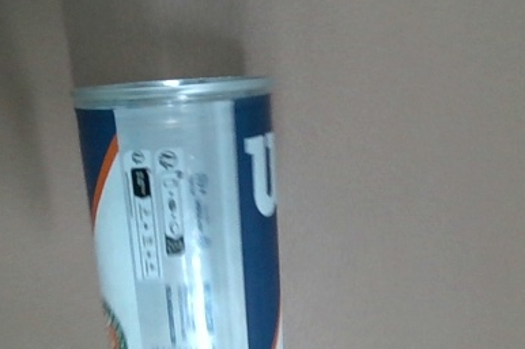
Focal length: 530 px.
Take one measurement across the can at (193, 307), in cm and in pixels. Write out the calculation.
Actual span ~ 6.3 cm
Opposite edges: (106, 316), (279, 299)
Span in the image = sqrt((279 - 106)**2 + (316 - 299)**2) = 174 px
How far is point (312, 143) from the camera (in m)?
0.246
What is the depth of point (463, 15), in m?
0.241
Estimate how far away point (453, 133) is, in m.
0.255
